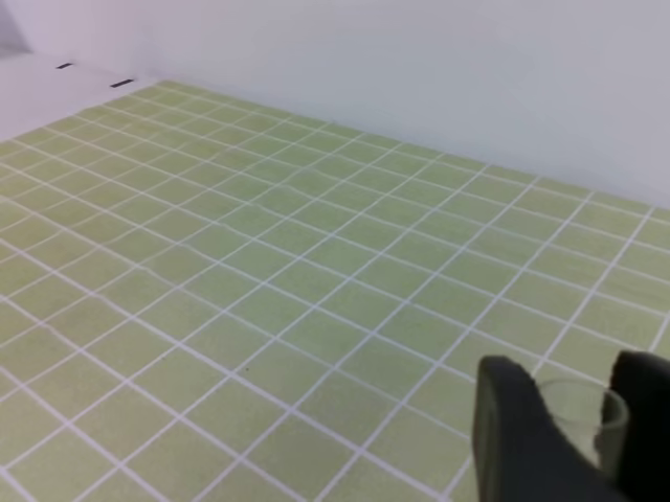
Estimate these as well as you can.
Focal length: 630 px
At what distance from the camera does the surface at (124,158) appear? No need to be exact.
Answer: Approximately 64 centimetres.
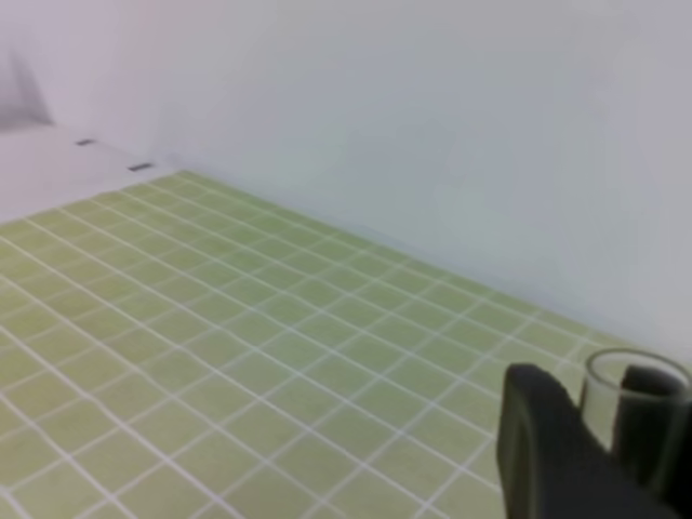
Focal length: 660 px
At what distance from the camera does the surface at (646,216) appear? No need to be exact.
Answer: Approximately 52 centimetres.
